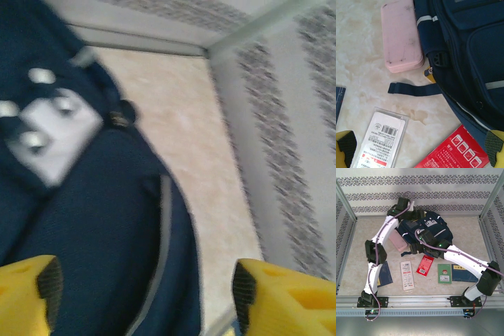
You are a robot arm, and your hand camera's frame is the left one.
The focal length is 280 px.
1. What forward distance along the gripper's axis separates the fingertips from the bag at (x=99, y=231) (mm)? Number only.
142
2. Should the end effector go left or right so it's aligned with the bag at (x=99, y=231)?
left
